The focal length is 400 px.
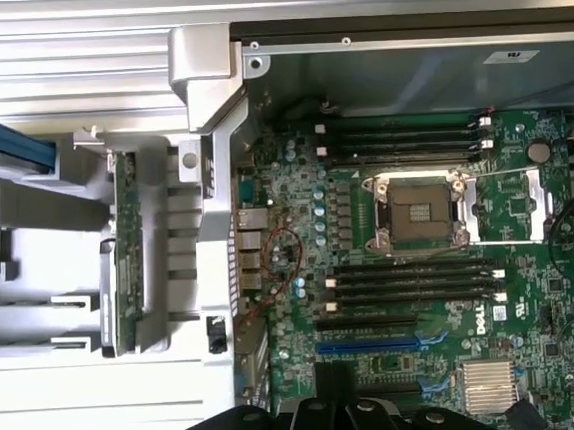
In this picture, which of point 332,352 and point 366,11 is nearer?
point 332,352

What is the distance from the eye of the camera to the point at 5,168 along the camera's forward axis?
1.043ft

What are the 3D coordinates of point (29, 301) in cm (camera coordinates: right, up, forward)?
(-24.1, -8.1, 37.1)

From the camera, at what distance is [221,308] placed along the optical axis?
0.681 feet

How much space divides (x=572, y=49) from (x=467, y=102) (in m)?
0.111

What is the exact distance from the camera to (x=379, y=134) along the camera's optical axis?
36.2 cm

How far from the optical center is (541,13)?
0.213 meters

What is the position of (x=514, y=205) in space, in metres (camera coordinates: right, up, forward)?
(0.211, 0.009, 0.356)

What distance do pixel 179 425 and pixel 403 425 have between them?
1.098 feet

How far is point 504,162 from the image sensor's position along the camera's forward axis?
0.359 meters

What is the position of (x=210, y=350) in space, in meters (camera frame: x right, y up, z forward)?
(-0.040, -0.071, 0.206)

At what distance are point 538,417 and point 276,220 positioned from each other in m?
0.264

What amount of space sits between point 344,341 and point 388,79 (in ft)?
0.734

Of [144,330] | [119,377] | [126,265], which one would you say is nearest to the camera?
[126,265]

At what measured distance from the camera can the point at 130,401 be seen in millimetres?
372

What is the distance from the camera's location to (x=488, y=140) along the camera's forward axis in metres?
0.344

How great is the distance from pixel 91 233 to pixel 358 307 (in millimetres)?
260

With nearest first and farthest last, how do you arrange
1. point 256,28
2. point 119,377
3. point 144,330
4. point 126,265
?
1. point 256,28
2. point 126,265
3. point 144,330
4. point 119,377

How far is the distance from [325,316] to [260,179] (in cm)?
13.9

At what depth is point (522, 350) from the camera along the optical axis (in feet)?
1.136

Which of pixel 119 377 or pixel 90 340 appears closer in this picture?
pixel 90 340

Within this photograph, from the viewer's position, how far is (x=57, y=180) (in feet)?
1.140

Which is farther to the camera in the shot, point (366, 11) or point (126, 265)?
point (366, 11)
